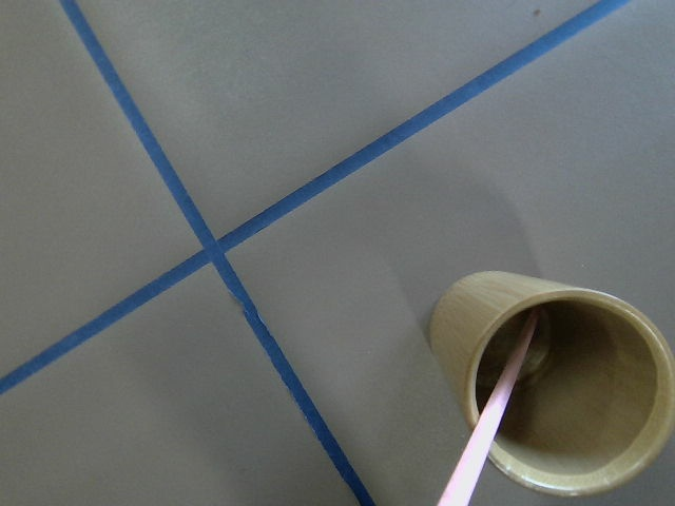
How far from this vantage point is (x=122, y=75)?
0.335 metres

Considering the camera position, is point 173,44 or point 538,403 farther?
point 173,44

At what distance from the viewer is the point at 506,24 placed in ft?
1.034

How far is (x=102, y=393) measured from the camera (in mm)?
342

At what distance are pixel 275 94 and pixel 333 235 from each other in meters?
0.103

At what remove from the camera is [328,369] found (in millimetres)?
330

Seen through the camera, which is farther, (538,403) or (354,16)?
(354,16)

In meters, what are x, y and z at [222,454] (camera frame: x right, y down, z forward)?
(-0.081, 0.141, 0.337)

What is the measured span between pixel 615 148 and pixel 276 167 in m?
0.220

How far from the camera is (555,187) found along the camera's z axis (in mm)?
315

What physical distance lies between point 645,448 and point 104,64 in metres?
0.379

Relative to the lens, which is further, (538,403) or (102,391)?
(102,391)

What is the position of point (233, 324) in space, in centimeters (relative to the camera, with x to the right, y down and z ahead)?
(-7.2, 5.0, 33.4)

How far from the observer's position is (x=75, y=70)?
0.338m

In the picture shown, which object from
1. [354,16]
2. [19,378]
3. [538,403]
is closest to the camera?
[538,403]

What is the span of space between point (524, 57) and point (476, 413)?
233 mm

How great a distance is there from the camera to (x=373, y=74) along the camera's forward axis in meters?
0.323

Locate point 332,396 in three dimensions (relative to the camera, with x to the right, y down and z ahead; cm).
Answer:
(-0.4, 9.9, 33.0)

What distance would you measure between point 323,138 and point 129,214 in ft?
0.473

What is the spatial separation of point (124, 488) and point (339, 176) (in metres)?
0.265

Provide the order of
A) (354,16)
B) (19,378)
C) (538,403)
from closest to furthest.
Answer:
(538,403) → (354,16) → (19,378)

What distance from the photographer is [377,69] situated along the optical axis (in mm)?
322

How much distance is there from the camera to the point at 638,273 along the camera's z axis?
31.2 cm
